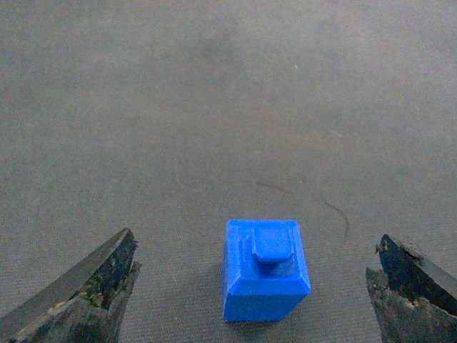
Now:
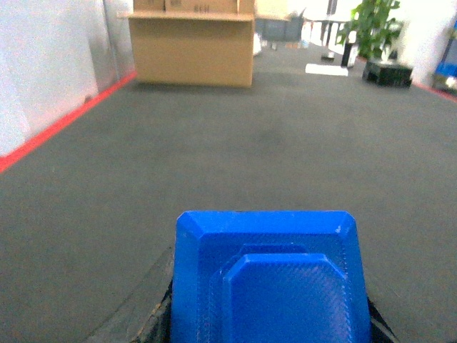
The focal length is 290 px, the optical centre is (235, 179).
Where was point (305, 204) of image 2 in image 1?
[273, 181]
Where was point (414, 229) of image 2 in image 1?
[443, 218]
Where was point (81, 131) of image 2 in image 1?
out of view
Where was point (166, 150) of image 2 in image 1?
[40, 83]
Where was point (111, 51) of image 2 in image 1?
out of view
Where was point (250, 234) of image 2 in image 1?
moved
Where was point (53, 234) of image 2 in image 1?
out of view
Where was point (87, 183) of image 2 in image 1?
out of view
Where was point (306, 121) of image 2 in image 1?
[270, 22]
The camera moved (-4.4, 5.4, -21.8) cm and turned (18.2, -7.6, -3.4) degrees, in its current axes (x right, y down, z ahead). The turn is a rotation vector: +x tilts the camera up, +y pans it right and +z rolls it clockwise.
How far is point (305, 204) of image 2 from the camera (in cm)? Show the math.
In image 1: (273, 181)
Lens distortion: small
Corrected for the turn = (273, 181) rotated by (-18.2, 7.6, 3.4) degrees = (314, 282)
Shift in y = 282 − 204 = 78 px
Pixels from centre = 282 − 179 = 103 px
Depth = (focal length × move down − pixels from centre × move ahead) ÷ shift = (290 × 5.4 − 103 × (-21.8)) ÷ 78 = (1566 − (-2245.4)) ÷ 78 = 3811.4 ÷ 78 = 48.9 cm
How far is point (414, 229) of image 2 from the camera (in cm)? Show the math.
In image 1: (443, 218)
Lens distortion: small
Corrected for the turn = (443, 218) rotated by (-18.2, 7.6, 3.4) degrees = (532, 349)
Shift in y = 349 − 229 = 120 px
Pixels from centre = 349 − 179 = 170 px
Depth = (focal length × move down − pixels from centre × move ahead) ÷ shift = (290 × 5.4 − 170 × (-21.8)) ÷ 120 = (1566 − (-3706)) ÷ 120 = 5272 ÷ 120 = 43.9 cm
